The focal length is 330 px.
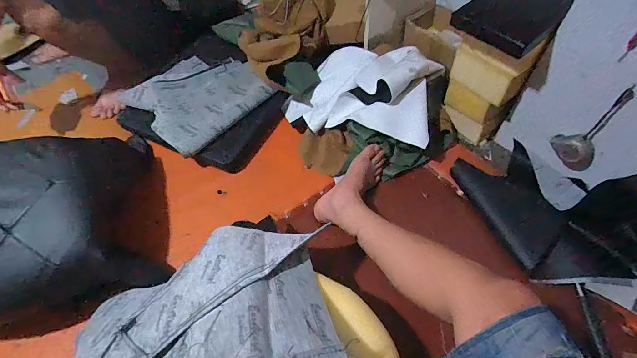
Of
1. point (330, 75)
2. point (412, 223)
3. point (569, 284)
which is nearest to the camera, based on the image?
point (569, 284)

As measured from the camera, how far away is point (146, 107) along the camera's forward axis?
957mm

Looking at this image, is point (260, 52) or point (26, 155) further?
point (260, 52)

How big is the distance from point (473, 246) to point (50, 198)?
0.93 meters

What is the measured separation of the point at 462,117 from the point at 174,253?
80.4 centimetres

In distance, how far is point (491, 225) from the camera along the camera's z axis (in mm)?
773

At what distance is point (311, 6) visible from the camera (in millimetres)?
1006

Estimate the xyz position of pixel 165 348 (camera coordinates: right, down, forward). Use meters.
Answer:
(-0.207, 0.230, 0.449)

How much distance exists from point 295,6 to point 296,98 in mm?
285

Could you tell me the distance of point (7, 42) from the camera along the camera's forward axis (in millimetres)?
1163

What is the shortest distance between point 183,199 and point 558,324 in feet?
2.63

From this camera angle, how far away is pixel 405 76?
0.79 metres

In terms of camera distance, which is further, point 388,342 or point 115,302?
point 115,302

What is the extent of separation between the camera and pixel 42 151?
682 mm

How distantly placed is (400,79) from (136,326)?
0.72 m

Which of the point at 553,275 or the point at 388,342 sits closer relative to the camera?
the point at 388,342

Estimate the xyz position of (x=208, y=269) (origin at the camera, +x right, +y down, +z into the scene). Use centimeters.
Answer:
(-18.5, 15.2, 55.7)

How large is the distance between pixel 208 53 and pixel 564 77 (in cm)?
98.5

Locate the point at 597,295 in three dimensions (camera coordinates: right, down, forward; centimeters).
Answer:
(54.5, 22.7, 64.8)

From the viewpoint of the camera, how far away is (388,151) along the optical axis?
0.85m

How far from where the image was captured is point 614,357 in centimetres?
63.3

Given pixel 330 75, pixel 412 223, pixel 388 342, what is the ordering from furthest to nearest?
pixel 330 75, pixel 412 223, pixel 388 342

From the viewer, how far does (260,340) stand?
1.453 ft
